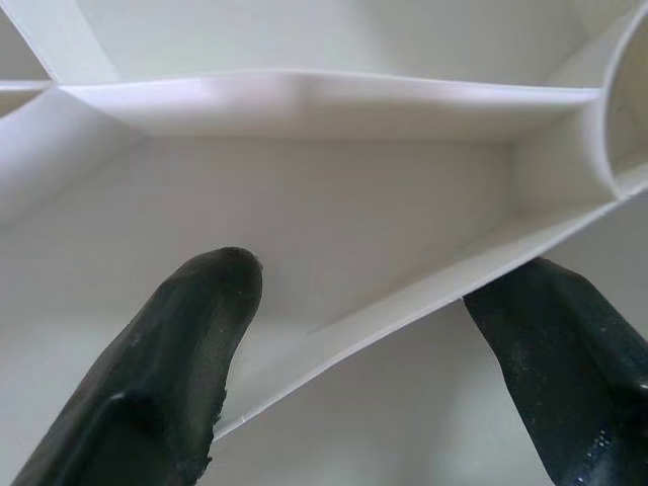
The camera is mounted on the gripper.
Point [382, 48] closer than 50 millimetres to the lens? no
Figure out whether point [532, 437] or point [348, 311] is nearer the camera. point [532, 437]
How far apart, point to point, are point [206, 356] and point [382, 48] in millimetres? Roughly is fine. 94 millimetres
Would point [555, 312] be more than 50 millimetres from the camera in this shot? yes
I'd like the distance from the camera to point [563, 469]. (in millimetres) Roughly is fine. 65 millimetres
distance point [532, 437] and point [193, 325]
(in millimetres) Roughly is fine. 63 millimetres
